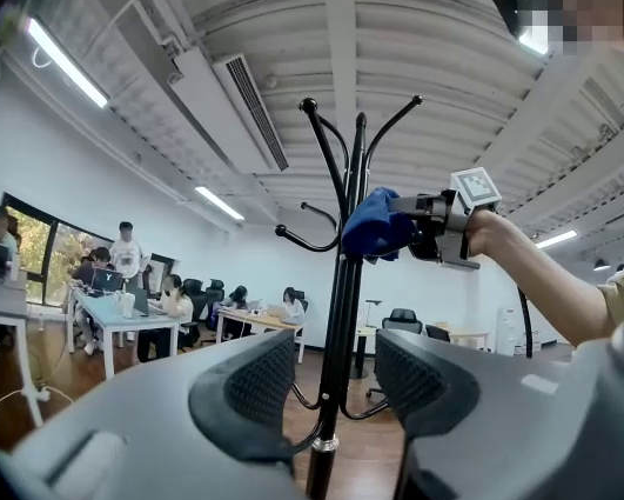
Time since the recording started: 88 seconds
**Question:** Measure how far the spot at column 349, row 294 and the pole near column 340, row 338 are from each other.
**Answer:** 0.07 metres

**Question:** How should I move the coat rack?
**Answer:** Hold its central pole and keep it upright

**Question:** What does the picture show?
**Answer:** A hand-held gripper holds a blue cloth by a black coat rack in an office where people sit at desks, with another gripper's dark jaws in the foreground.

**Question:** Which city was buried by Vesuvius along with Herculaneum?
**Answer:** Pompeii

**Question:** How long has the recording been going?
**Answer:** It has been going for 88 seconds.

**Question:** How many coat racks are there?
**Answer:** Just one

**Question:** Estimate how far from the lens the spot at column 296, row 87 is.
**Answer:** 1.30 metres

